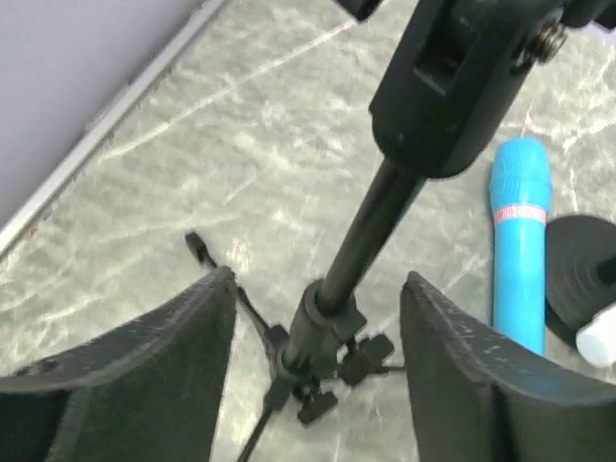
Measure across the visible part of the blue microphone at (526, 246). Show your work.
Real size ≈ 3.6 cm
Endpoints: (493, 246), (546, 246)
Apparent size = 546 - 493 = 53 px
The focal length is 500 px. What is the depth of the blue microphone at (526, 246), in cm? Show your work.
Depth = focal length · real size / apparent size = 500 · 3.6 / 53 = 34.0 cm
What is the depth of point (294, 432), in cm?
29.8
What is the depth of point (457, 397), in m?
0.08
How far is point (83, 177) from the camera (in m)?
0.34
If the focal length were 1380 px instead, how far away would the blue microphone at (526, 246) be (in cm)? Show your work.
Depth = focal length · real size / apparent size = 1380 · 3.6 / 53 = 93.7 cm
